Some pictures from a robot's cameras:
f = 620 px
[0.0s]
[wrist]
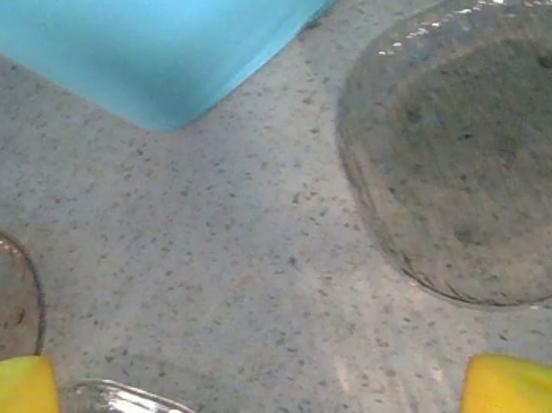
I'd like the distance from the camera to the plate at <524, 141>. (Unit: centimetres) 28.5 cm
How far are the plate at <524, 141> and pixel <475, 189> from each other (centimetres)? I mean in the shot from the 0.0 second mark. 3.2 cm
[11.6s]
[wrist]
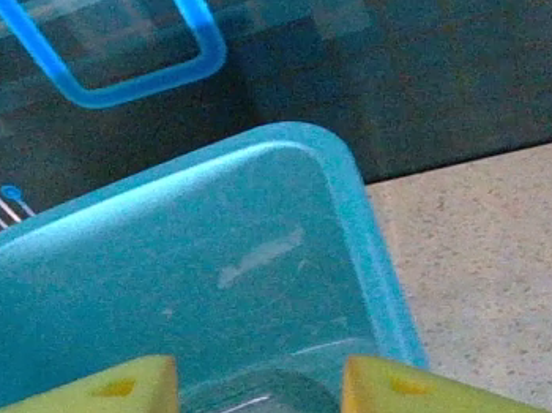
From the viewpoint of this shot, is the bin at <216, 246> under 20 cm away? no
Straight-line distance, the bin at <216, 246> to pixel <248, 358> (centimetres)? 11.5 cm
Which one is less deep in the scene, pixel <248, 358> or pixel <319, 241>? pixel <319, 241>
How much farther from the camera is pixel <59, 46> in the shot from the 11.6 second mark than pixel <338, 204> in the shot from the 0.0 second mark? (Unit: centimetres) 10.8 cm
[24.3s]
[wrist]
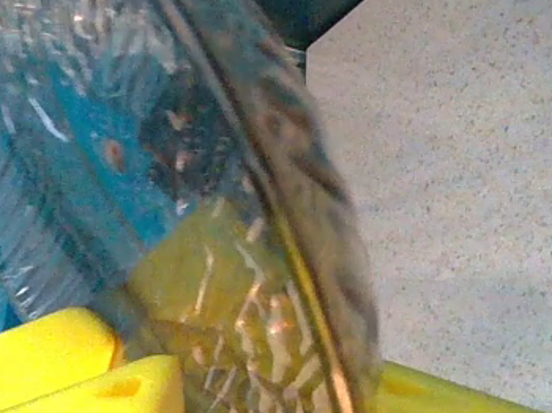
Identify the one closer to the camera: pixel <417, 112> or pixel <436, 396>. pixel <436, 396>
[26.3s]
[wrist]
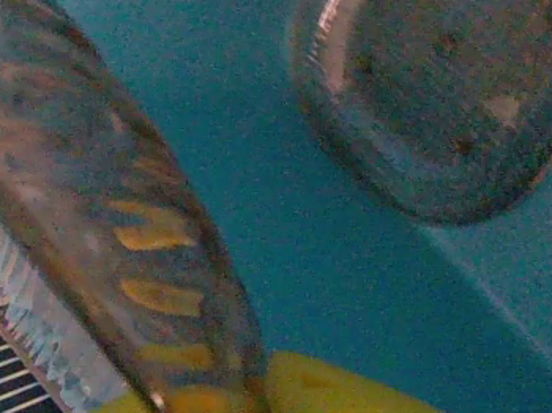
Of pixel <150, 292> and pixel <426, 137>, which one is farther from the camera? pixel <426, 137>
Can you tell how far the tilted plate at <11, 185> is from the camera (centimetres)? 6.2 cm
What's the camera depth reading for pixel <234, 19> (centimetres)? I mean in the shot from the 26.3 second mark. 29.2 cm
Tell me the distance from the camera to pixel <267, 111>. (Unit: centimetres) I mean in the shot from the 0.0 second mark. 32.9 cm
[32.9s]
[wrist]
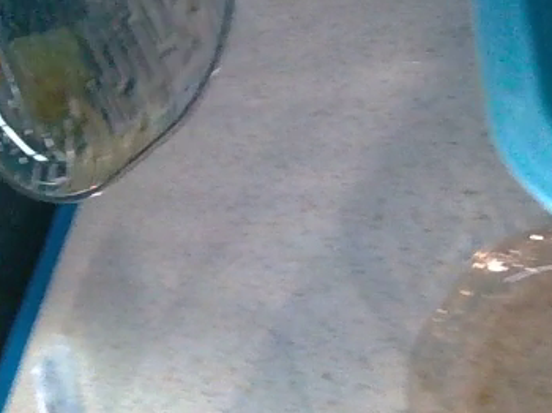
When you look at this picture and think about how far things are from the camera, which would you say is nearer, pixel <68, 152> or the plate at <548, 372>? pixel <68, 152>
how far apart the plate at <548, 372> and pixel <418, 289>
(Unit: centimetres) 8.4 cm
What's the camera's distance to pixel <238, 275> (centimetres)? 47.3 cm
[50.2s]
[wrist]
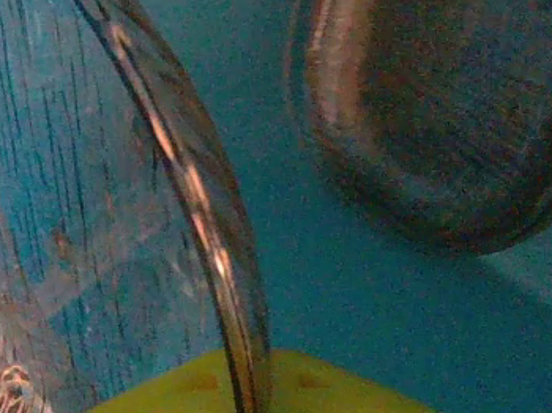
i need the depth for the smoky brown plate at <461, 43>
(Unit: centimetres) 24.0 cm
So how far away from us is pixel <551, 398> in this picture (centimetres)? 20.6 cm
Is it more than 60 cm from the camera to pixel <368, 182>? no
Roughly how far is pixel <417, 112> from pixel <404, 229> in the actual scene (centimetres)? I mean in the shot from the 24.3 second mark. 10.1 cm
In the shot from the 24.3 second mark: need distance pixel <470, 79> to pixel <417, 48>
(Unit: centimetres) 8.6 cm
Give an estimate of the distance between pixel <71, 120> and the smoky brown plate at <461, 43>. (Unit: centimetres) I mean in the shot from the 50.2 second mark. 16.5 cm
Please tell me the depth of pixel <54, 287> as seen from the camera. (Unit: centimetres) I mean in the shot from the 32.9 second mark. 64.9 cm
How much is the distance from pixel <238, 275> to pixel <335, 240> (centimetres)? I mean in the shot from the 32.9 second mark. 8.8 cm
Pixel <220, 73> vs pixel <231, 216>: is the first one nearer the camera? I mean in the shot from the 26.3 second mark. no
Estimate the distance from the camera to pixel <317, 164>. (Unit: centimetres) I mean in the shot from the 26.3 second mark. 29.8 cm
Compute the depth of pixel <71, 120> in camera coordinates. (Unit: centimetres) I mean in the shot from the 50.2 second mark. 13.2 cm
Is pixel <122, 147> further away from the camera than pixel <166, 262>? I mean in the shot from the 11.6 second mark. yes
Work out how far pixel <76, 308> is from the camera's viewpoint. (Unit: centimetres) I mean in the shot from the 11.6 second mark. 34.3 cm
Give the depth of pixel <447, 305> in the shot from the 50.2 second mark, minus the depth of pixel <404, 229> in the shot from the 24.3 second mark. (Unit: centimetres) -29.1 cm
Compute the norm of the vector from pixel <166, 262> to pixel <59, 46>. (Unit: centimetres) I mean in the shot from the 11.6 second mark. 18.3 cm
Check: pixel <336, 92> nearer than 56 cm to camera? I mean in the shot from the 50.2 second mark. yes
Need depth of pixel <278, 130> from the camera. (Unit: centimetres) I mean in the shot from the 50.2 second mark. 31.5 cm
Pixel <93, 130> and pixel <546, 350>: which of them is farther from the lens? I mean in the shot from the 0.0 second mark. pixel <93, 130>
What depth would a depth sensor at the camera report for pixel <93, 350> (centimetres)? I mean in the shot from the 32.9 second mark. 56.2 cm
